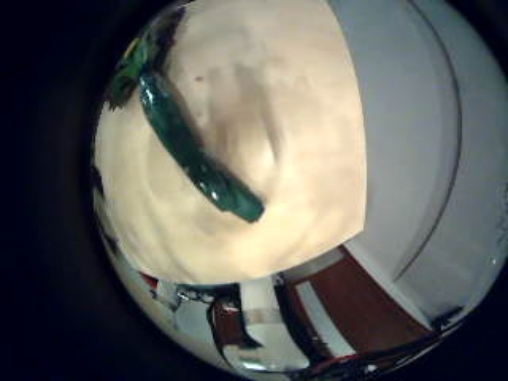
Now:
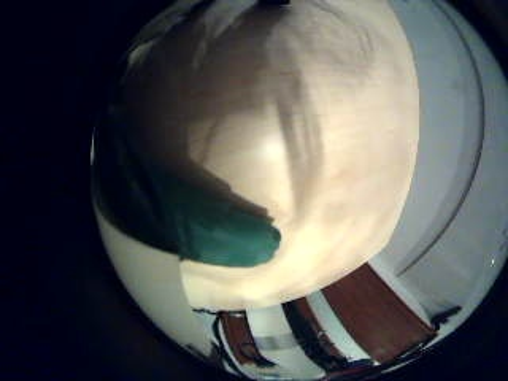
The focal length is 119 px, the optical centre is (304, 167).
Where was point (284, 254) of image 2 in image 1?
[275, 200]
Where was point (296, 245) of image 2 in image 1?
[282, 194]
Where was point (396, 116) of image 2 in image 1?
[340, 125]
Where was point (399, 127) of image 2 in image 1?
[343, 131]
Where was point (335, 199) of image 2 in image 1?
[302, 167]
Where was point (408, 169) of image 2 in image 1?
[362, 159]
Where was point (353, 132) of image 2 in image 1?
[308, 134]
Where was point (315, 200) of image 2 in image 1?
[291, 165]
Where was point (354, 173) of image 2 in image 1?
[312, 154]
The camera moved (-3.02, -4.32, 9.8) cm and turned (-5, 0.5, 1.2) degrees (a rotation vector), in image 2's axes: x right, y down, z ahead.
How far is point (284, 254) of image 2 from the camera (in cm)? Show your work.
Match in image 1: (275, 200)
Lens distortion: too large to triangulate
Estimated depth ≈ 9.6 cm
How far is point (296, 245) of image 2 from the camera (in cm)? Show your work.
Match in image 1: (282, 194)
Lens distortion: too large to triangulate
Estimated depth ≈ 9.6 cm
